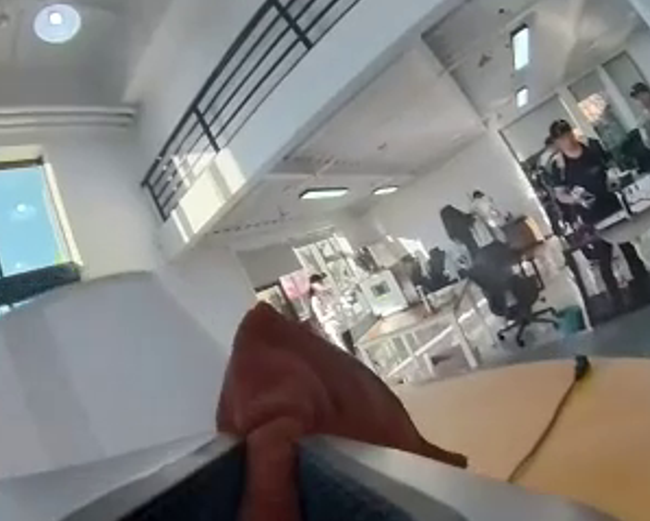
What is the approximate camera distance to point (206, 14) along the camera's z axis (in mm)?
3010

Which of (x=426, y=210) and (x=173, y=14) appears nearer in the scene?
(x=173, y=14)

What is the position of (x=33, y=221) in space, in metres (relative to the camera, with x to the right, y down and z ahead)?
(-3.502, -0.530, 3.080)

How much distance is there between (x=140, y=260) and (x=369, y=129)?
3103 millimetres

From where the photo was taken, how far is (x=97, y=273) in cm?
322.8

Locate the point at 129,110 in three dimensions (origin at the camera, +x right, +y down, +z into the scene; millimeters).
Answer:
(-2694, -2188, 3954)

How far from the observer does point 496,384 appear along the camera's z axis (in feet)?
1.946

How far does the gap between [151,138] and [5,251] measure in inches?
92.45

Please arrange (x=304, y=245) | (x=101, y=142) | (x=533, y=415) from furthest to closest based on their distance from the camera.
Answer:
(x=304, y=245) → (x=101, y=142) → (x=533, y=415)

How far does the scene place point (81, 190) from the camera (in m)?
3.433

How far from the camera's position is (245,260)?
4.938 metres

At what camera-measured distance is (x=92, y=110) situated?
3578 mm

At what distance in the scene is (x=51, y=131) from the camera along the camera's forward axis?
11.032 ft

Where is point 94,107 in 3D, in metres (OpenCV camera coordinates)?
(-3.035, -2.134, 3.596)

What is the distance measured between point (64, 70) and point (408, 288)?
512.2 centimetres

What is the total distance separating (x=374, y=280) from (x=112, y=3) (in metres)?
4.443

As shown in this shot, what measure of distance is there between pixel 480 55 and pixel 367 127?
133.6 centimetres

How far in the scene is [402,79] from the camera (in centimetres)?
268.6

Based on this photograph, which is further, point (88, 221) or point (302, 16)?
point (88, 221)

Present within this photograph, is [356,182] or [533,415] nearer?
[533,415]

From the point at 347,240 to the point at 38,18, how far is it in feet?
18.167

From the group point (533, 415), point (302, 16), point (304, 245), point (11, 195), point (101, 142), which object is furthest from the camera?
point (304, 245)

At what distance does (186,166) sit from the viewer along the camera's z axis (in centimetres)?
371.2
